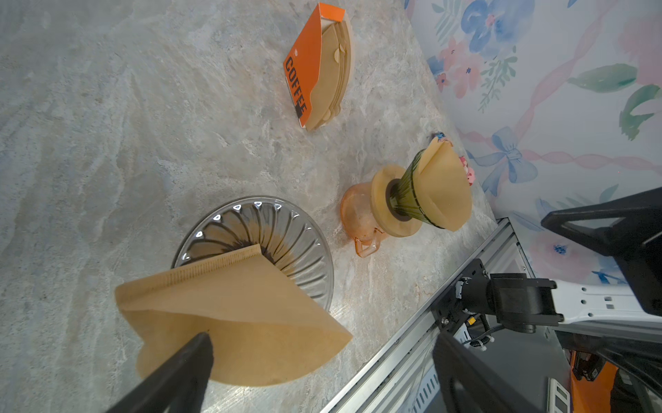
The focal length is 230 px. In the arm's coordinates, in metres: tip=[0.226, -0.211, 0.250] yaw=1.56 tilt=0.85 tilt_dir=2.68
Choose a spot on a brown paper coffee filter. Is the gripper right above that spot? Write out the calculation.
Brown paper coffee filter: pixel (300, 340)
Spot straight below the gripper: (289, 328)
Offset right in the image ~ 0.008 m
Offset up in the image ~ -0.008 m
Image right, in the arm's axes = (cos(yaw), sin(yaw)) = (cos(1.56), sin(1.56)) = (0.011, 1.000)
Image up, in the arm's axes = (-sin(yaw), cos(yaw)) = (-1.000, 0.011)
Move = offset right * image right + offset up * image up = 0.008 * (0.011, 1.000) + (-0.008) * (-1.000, 0.011) = (0.008, 0.008) m
Target = tip + move = (0.226, -0.211) + (0.008, 0.008) = (0.234, -0.203) m
Distance to move = sqrt(0.008**2 + 0.008**2) = 0.011 m
Lined up (within 0.02 m)? 0.011 < 0.02, so yes
